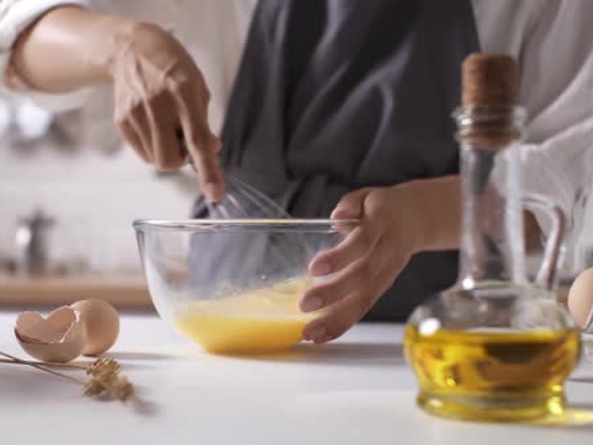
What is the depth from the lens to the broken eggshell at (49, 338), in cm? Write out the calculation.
Edge pixels: (14, 334), (85, 334)
Real size across the view ≈ 5.9 cm
Size in pixels = 85 - 14 = 71 px
Focal length ≈ 860 px
Distance from the camera = focal length * real size / size in pixels = 860 * 5.9 / 71 = 71.5 cm
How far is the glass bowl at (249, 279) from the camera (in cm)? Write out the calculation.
Edge pixels: (135, 235), (341, 235)
Real size across the view ≈ 18.0 cm
Size in pixels = 341 - 135 = 206 px
Distance from the camera = focal length * real size / size in pixels = 860 * 18.0 / 206 = 75.1 cm
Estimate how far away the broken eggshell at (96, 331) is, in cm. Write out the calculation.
Edge pixels: (94, 298), (94, 356)
Real size across the view ≈ 5.0 cm
Size in pixels = 356 - 298 = 58 px
Distance from the camera = focal length * real size / size in pixels = 860 * 5.0 / 58 = 74.1 cm
